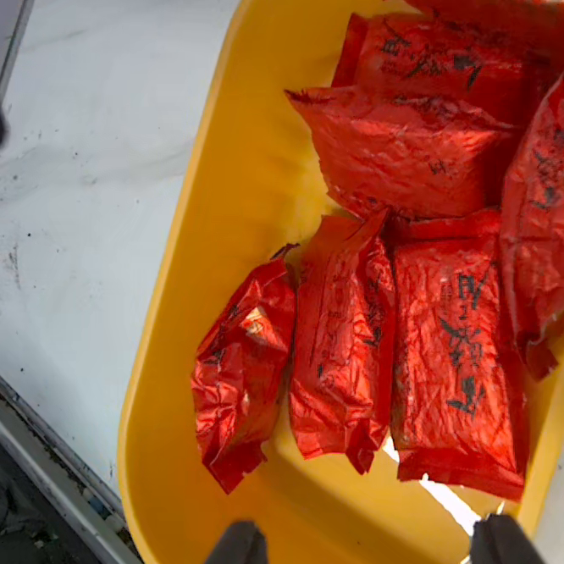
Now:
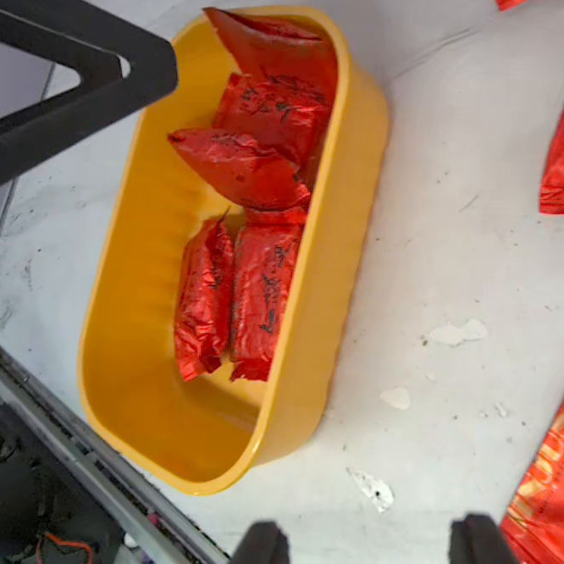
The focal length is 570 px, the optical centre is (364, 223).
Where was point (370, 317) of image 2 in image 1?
out of view
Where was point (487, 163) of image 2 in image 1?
out of view
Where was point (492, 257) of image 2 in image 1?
out of view
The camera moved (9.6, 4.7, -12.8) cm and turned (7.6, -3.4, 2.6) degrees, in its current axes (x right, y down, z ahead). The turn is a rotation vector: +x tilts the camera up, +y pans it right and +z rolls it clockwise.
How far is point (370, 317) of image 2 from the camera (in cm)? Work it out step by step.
In image 1: out of view, so can't triangulate
Depth by eye ≈ 32.5 cm
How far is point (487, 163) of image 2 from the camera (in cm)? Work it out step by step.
In image 1: out of view, so can't triangulate
Depth by eye ≈ 30.3 cm
